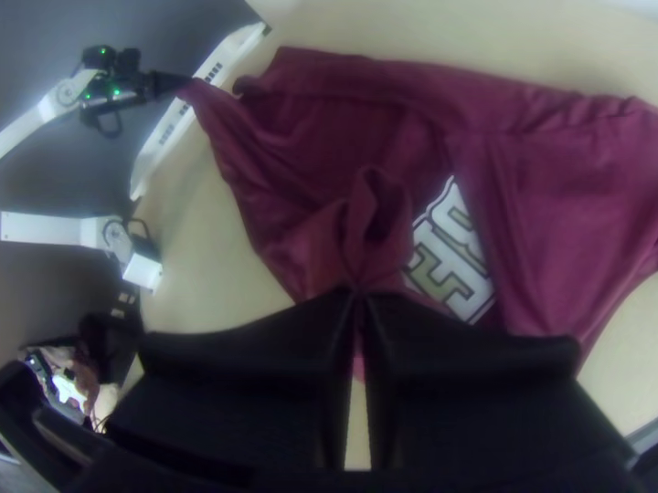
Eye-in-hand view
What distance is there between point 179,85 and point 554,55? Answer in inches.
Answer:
~20.6 in
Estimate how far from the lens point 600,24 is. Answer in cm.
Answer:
Close to 17.6 cm.
